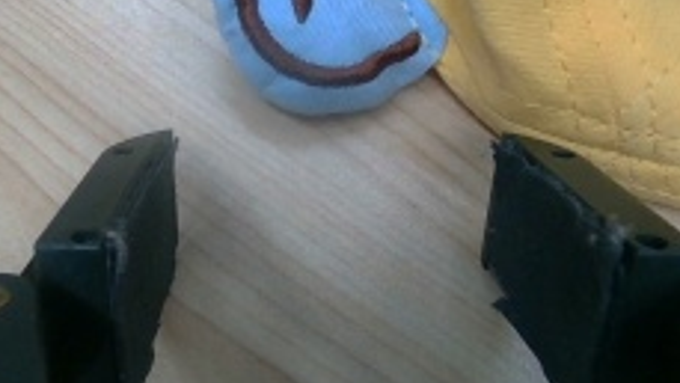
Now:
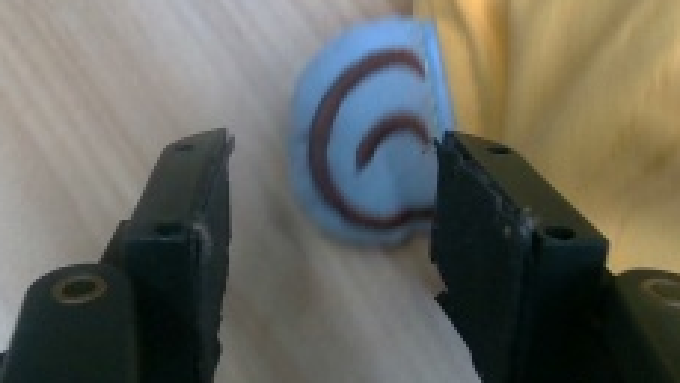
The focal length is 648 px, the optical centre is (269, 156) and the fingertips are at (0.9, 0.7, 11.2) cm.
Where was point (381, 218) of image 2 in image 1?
[348, 68]
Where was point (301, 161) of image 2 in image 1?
[238, 34]
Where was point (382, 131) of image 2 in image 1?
out of view
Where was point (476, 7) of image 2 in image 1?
out of view
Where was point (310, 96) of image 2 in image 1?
out of view
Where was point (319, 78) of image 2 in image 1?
out of view
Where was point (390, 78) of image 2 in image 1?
out of view
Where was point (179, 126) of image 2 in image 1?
[112, 61]
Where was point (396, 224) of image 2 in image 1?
[370, 77]
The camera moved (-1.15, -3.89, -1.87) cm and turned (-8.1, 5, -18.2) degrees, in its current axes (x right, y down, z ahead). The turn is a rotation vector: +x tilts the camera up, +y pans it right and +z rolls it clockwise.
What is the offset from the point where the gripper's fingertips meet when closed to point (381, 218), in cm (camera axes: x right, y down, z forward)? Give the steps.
In image 1: (348, 68)
Lens distortion: small
Corrected for the turn = (348, 68) rotated by (8.1, -5, 18.2) degrees = (332, -4)
Shift in y = -4 - 218 = -222 px
Pixels from centre = -4 - 156 = -160 px
Depth = (focal length · move down - pixels from centre · move ahead) / shift = (648 · (-3.89) - (-160) · (-1.87)) / (-222) = (-2520.72 - 299.2) / (-222) = -2819.92 / (-222) = 12.7 cm
Right of the camera = (x - centre x) · depth / focal length = (381 - 269) · 12.7 / 648 = 2.2 cm
Down from the camera = (y - centre y) · depth / focal length = (218 - 156) · 12.7 / 648 = 1.2 cm
From the fingertips = (right, down, depth) - fingertips = (2.2, 1.2, 12.7) - (0.9, 0.7, 11.2) = (1.3, 0.5, 1.5) cm
Between the fingers? maybe
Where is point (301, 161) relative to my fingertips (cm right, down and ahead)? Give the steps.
In image 1: (238, 34)
Lens distortion: small
Corrected for the turn = (238, 34) rotated by (8.1, -5, 18.2) degrees = (236, -77)
Shift in y = -77 - 161 = -238 px
Pixels from centre = -77 - 156 = -233 px
Depth = (focal length · move down - pixels from centre · move ahead) / shift = (648 · (-3.89) - (-233) · (-1.87)) / (-238) = (-2520.72 - 435.71) / (-238) = -2956.43 / (-238) = 12.4 cm
Right of the camera = (x - centre x) · depth / focal length = (301 - 269) · 12.4 / 648 = 0.6 cm
Down from the camera = (y - centre y) · depth / focal length = (161 - 156) · 12.4 / 648 = 0.1 cm
From the fingertips = (right, down, depth) - fingertips = (0.6, 0.1, 12.4) - (0.9, 0.7, 11.2) = (-0.3, -0.6, 1.2) cm
Between the fingers? maybe
